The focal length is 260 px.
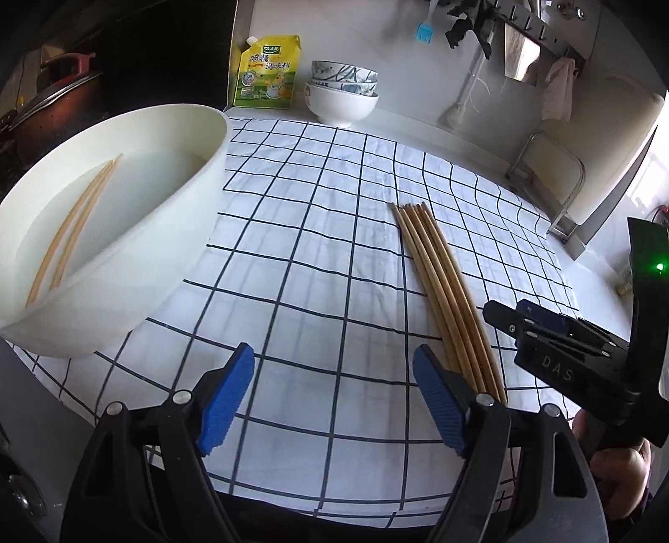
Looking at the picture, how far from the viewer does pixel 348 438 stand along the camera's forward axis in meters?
0.125

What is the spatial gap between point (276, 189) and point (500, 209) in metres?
0.351

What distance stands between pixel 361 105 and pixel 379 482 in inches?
18.85

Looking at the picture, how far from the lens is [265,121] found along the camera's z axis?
338mm

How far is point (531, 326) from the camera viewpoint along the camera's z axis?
0.407ft

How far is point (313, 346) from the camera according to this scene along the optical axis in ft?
0.516

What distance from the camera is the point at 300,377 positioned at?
14.3 centimetres

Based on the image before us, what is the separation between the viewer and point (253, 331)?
0.155 metres

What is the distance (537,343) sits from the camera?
0.333 feet

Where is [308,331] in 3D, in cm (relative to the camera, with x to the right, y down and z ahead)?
(-1.7, 3.3, 16.3)

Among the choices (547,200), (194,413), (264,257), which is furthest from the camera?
(547,200)

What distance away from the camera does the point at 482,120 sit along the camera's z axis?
42.1 cm

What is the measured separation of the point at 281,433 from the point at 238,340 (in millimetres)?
62

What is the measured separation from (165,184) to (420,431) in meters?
0.288

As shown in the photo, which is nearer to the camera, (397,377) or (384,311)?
(397,377)

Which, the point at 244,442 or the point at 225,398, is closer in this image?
the point at 225,398

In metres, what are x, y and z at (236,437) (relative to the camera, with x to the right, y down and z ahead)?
(-0.052, 0.085, 0.111)
